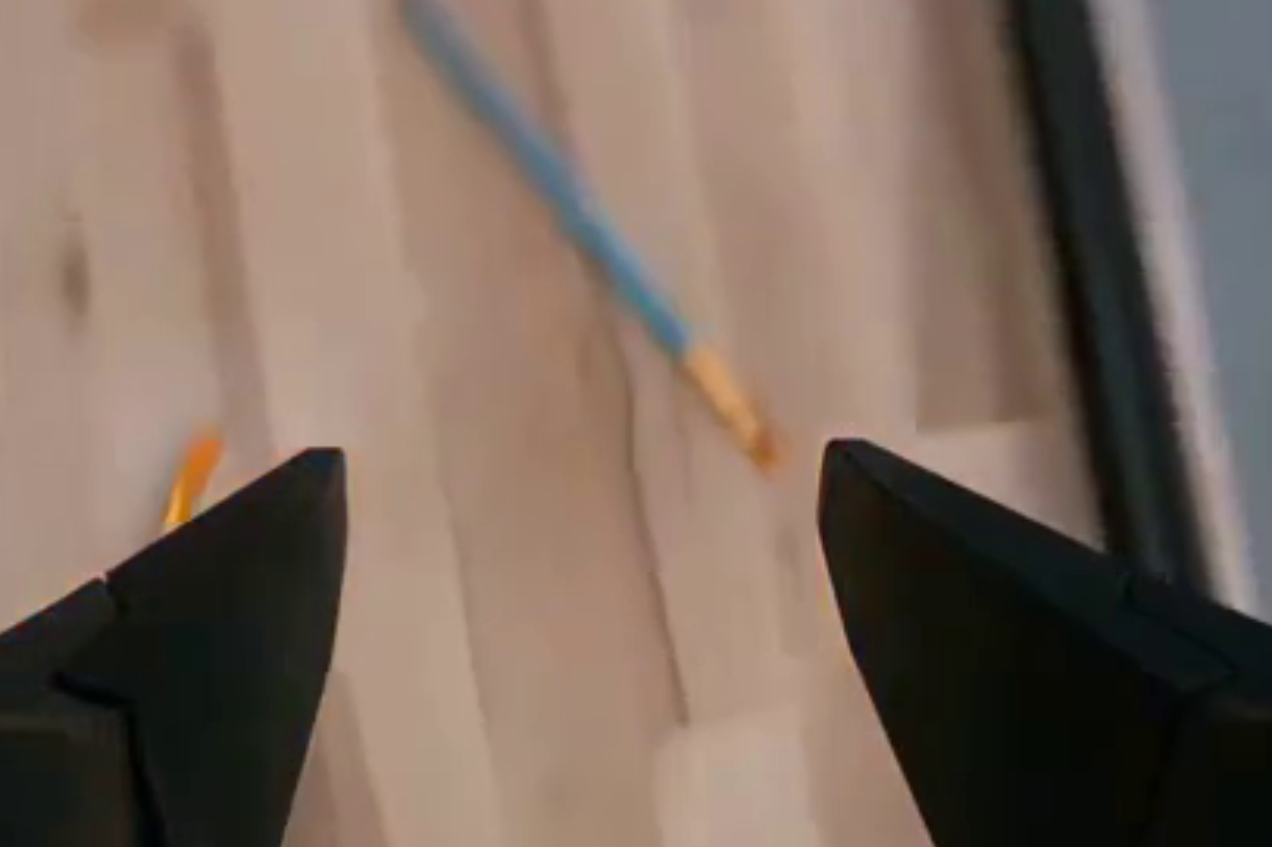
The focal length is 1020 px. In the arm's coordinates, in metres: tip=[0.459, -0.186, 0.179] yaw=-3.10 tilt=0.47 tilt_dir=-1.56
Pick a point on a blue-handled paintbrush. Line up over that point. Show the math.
Blue-handled paintbrush: pixel (573, 217)
Spot straight below the gripper: (539, 465)
Gap right in the picture ≈ 0.010 m
Gap up in the picture ≈ 0.071 m
Picture right, in the arm's axes = (cos(yaw), sin(yaw)) = (cos(-3.10), sin(-3.10)) = (-0.999, -0.042)
Picture up, in the arm's axes = (-sin(yaw), cos(yaw)) = (0.042, -0.999)
Move = gap right × picture right + gap up × picture up = 0.010 × (-0.999, -0.042) + 0.071 × (0.042, -0.999) = (-0.007, -0.071) m
Goal = tip + move = (0.459, -0.186) + (-0.007, -0.071) = (0.452, -0.257) m
Distance to move = √((-0.007)² + (-0.071)²) = 0.071 m
Lined up to begin with (within 0.02 m)? 0.071 ≥ 0.02, so no
